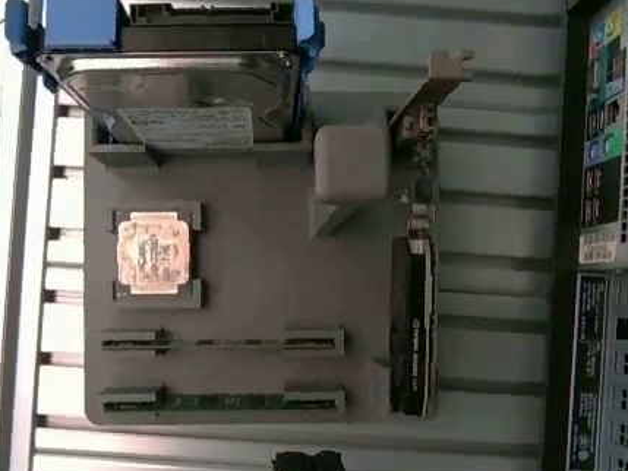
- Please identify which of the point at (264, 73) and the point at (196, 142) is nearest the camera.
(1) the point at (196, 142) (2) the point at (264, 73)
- 2
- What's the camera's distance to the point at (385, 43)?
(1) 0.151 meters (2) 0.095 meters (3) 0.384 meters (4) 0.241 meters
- 3
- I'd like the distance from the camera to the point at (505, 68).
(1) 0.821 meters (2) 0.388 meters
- 2
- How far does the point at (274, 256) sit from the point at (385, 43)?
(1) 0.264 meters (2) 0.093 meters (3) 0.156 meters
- 3
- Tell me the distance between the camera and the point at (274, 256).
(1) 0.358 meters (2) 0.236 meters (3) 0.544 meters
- 1
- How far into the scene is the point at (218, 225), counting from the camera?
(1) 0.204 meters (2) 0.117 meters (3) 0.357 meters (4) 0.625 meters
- 3
